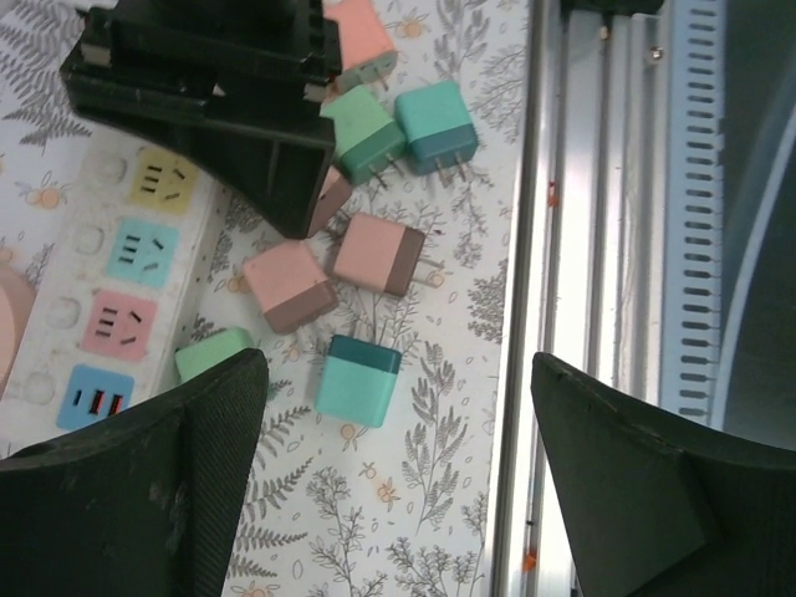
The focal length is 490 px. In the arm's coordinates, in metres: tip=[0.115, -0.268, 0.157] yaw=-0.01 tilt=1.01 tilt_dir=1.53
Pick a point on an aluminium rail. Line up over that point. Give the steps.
Aluminium rail: pixel (572, 249)
Going straight down, the gripper lands at: (390, 363)
Offset right in the picture ≈ 0.118 m
Offset up in the picture ≈ 0.072 m
Picture right, in the arm's axes = (cos(yaw), sin(yaw)) = (cos(-0.01), sin(-0.01)) = (1.000, -0.010)
Picture up, in the arm's axes = (-sin(yaw), cos(yaw)) = (0.010, 1.000)
Move = offset right · picture right + offset up · picture up = 0.118 · (1.000, -0.010) + 0.072 · (0.010, 1.000) = (0.119, 0.071) m
Target = tip + move = (0.115, -0.268) + (0.119, 0.071) = (0.234, -0.197) m
Distance to move = √(0.119² + 0.071²) = 0.139 m
Lined up before the move (within 0.02 m)? 0.139 ≥ 0.02, so no
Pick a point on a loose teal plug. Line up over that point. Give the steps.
Loose teal plug: pixel (358, 378)
Going straight down, the gripper lands at: (390, 363)
Offset right in the picture ≈ -0.017 m
Offset up in the picture ≈ -0.009 m
Picture right, in the arm's axes = (cos(yaw), sin(yaw)) = (cos(-0.01), sin(-0.01)) = (1.000, -0.010)
Picture up, in the arm's axes = (-sin(yaw), cos(yaw)) = (0.010, 1.000)
Move = offset right · picture right + offset up · picture up = -0.017 · (1.000, -0.010) + (-0.009) · (0.010, 1.000) = (-0.017, -0.009) m
Target = tip + move = (0.115, -0.268) + (-0.017, -0.009) = (0.098, -0.277) m
Distance to move = √((-0.017)² + (-0.009)²) = 0.019 m
Lined up before the move (within 0.02 m)? 0.019 < 0.02, so yes
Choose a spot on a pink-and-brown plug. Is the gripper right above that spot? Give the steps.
Pink-and-brown plug: pixel (378, 254)
Going straight down, the gripper lands at: (390, 363)
Offset right in the picture ≈ -0.007 m
Offset up in the picture ≈ 0.061 m
Picture right, in the arm's axes = (cos(yaw), sin(yaw)) = (cos(-0.01), sin(-0.01)) = (1.000, -0.010)
Picture up, in the arm's axes = (-sin(yaw), cos(yaw)) = (0.010, 1.000)
Move = offset right · picture right + offset up · picture up = -0.007 · (1.000, -0.010) + 0.061 · (0.010, 1.000) = (-0.006, 0.061) m
Target = tip + move = (0.115, -0.268) + (-0.006, 0.061) = (0.109, -0.207) m
Distance to move = √((-0.006)² + 0.061²) = 0.061 m
Lined up (within 0.02 m)? 0.061 ≥ 0.02, so no
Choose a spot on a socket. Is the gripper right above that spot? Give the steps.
Socket: pixel (129, 255)
Going straight down, the gripper lands at: (390, 363)
Offset right in the picture ≈ -0.144 m
Offset up in the picture ≈ 0.059 m
Picture right, in the arm's axes = (cos(yaw), sin(yaw)) = (cos(-0.01), sin(-0.01)) = (1.000, -0.010)
Picture up, in the arm's axes = (-sin(yaw), cos(yaw)) = (0.010, 1.000)
Move = offset right · picture right + offset up · picture up = -0.144 · (1.000, -0.010) + 0.059 · (0.010, 1.000) = (-0.143, 0.060) m
Target = tip + move = (0.115, -0.268) + (-0.143, 0.060) = (-0.028, -0.208) m
Distance to move = √((-0.143)² + 0.060²) = 0.155 m
Lined up (within 0.02 m)? 0.155 ≥ 0.02, so no
